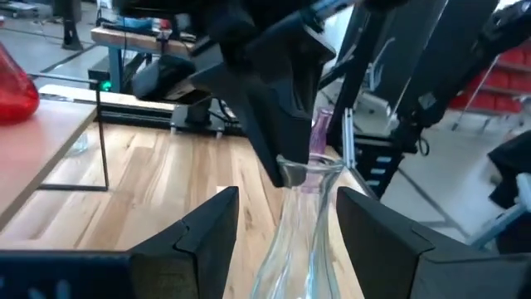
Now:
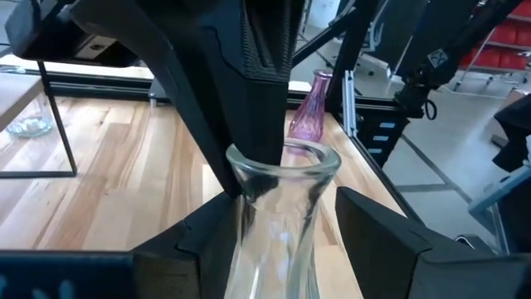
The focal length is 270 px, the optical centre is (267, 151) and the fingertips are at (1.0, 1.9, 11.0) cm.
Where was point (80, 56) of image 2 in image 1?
[167, 98]
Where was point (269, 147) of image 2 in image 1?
[302, 154]
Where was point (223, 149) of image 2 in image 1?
[274, 156]
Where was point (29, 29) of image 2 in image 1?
[153, 83]
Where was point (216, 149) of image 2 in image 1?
[270, 156]
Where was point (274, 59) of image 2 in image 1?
[304, 105]
